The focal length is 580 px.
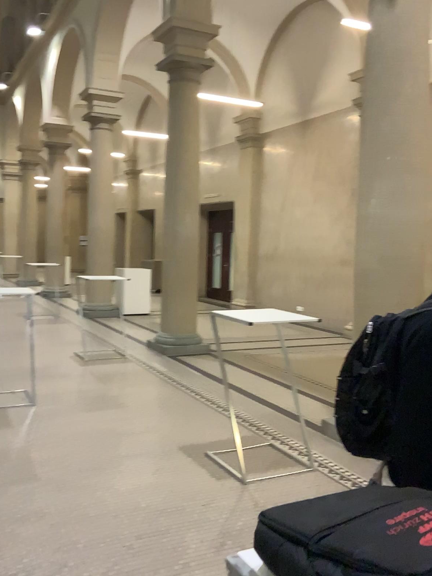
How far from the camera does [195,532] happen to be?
3.29 meters

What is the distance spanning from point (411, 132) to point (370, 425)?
3.38 meters

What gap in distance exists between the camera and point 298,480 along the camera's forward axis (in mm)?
4004

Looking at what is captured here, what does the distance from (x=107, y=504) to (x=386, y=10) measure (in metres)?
4.11

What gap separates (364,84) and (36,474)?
12.4 feet

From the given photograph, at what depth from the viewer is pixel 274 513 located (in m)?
0.95

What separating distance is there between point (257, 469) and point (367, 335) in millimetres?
2638

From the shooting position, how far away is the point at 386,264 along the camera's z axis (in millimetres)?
4589

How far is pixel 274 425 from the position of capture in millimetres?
4805

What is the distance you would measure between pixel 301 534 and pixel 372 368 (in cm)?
96

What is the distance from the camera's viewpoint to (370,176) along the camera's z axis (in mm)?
4562

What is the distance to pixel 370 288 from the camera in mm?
4637

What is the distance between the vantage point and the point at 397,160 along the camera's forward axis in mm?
4518

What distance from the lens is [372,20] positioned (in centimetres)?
454

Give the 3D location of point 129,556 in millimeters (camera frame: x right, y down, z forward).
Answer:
(-439, 1359, 3022)

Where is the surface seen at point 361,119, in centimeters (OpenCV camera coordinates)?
(116, -134, 459)

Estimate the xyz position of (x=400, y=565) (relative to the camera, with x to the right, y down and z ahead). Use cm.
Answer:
(22, 33, 70)
